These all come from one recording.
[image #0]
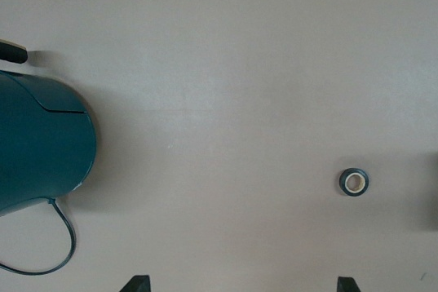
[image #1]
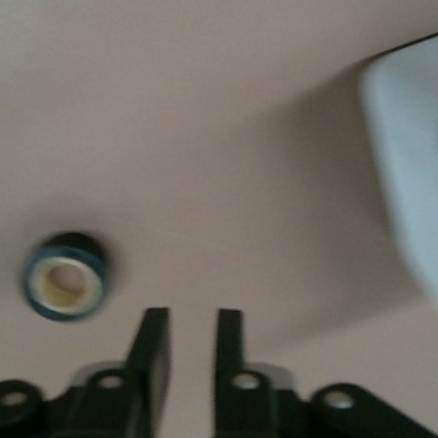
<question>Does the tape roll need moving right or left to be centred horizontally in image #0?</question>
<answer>left</answer>
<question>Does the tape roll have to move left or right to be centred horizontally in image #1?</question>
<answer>right</answer>
